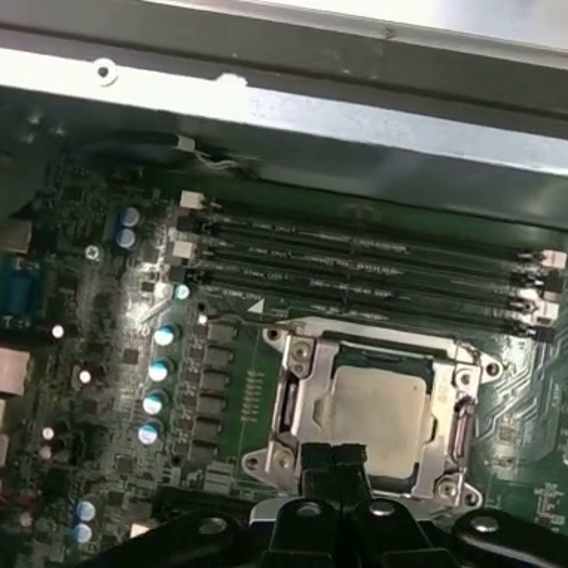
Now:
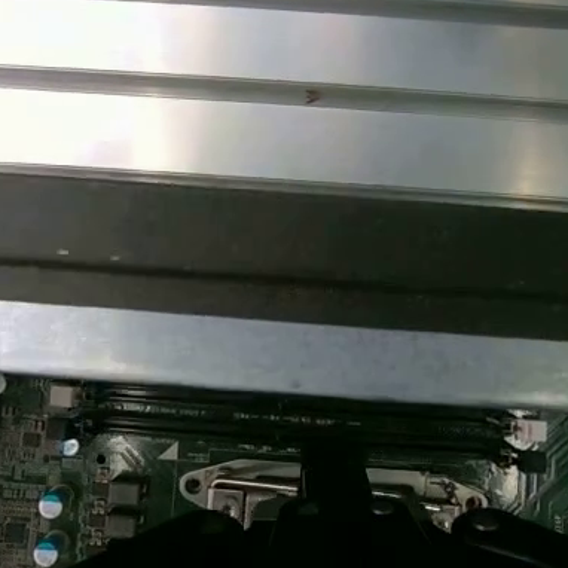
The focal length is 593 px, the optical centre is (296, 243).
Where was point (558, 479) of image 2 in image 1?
[561, 357]
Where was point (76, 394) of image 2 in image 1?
[194, 249]
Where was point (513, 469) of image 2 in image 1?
[528, 340]
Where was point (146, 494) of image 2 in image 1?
[236, 337]
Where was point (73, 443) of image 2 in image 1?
[185, 289]
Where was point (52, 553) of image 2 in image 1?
[162, 371]
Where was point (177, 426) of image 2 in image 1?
[265, 284]
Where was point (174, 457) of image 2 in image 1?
[260, 310]
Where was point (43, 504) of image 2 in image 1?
[158, 334]
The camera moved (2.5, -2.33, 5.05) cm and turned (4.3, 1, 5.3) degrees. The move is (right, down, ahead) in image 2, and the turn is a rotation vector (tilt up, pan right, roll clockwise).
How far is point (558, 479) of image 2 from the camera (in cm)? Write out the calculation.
Same point in image 1: (561, 357)
Lens distortion: small
Corrected for the turn = (561, 357) rotated by (-4.3, -1, -5.3) degrees = (564, 378)
Parallax in y = 378 - 479 = -101 px
Pixels from centre = 378 - 243 = 135 px
Depth = (focal length * move down - pixels from centre * move ahead) / parallax = (593 * (-2.33) - 135 * 5.05) / (-101) = (-1381.69 - 681.75) / (-101) = -2063.44 / (-101) = 20.4 cm
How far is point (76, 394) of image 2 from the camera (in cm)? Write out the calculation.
Same point in image 1: (194, 249)
Lens distortion: small
Corrected for the turn = (194, 249) rotated by (-4.3, -1, -5.3) degrees = (186, 304)
Parallax in x = 186 - 76 = 110 px
Pixels from centre = 186 - 296 = -110 px
Depth = (focal length * move right - pixels from centre * move ahead) / parallax = (593 * 2.5 - (-110) * 5.05) / 110 = (1482.5 - (-555.5)) / 110 = 2038 / 110 = 18.5 cm
